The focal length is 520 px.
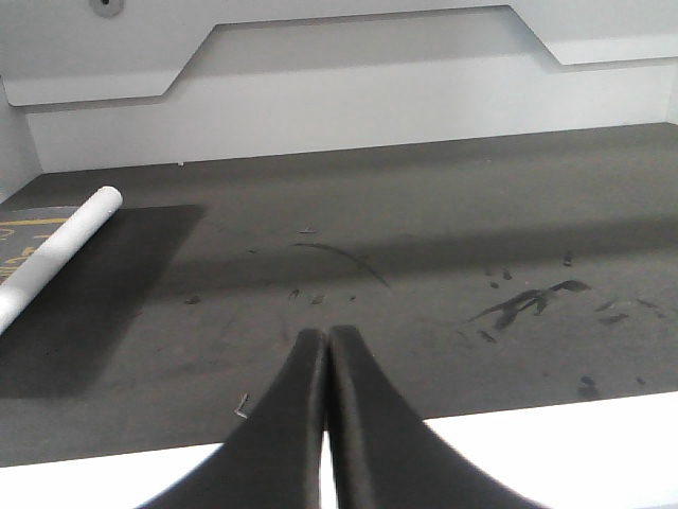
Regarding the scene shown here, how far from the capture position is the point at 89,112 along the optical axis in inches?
37.15

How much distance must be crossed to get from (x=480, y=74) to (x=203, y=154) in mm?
537

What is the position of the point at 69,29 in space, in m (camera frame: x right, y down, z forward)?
(-0.420, -0.330, 0.861)

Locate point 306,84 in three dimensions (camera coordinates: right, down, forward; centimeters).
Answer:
(-3.5, -26.6, 94.9)

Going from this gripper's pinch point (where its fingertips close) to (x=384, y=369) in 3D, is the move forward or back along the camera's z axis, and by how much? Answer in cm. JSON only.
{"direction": "forward", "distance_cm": 29.0}

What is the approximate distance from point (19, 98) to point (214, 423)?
78.1 centimetres

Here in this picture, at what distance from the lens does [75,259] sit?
632 mm

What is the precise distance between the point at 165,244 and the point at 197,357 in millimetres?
250

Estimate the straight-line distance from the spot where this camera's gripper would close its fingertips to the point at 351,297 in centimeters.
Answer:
39.5

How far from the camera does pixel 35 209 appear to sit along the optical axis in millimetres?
794

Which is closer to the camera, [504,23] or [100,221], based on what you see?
[100,221]

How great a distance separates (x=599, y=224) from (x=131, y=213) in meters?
0.626

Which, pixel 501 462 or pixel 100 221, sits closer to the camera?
pixel 501 462

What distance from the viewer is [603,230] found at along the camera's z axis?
616 mm

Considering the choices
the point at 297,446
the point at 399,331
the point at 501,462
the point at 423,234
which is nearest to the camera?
the point at 297,446

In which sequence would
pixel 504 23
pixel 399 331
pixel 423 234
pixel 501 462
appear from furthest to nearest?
1. pixel 504 23
2. pixel 423 234
3. pixel 399 331
4. pixel 501 462

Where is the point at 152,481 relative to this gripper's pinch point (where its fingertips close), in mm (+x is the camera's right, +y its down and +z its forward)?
(-102, 117, 188)

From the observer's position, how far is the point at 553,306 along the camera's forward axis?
18.73 inches

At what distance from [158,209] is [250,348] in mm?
397

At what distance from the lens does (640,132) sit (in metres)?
0.985

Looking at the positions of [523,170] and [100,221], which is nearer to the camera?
[100,221]

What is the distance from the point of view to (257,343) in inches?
17.86

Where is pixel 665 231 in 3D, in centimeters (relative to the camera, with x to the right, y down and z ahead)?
(39.1, 0.1, 60.2)

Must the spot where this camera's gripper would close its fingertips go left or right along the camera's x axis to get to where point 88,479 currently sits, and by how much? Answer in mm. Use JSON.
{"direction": "left", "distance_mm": 141}

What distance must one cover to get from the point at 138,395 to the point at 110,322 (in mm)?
117

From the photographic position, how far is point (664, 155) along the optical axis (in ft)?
2.797

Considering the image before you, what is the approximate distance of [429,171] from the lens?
2.816 ft
